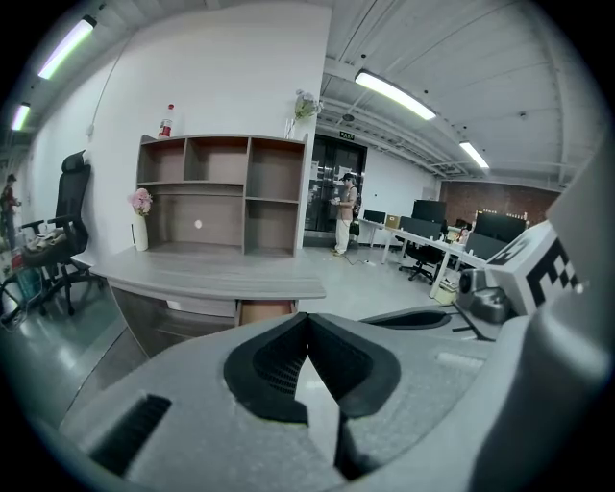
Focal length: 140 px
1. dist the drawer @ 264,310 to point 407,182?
16 ft.
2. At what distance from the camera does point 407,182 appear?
12 ft.
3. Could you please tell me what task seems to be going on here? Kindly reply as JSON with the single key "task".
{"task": "possibly opening or closing the desk drawer with the gripper"}
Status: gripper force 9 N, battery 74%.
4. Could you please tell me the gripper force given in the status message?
It is 9 N.
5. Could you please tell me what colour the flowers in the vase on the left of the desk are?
The flowers are pink.
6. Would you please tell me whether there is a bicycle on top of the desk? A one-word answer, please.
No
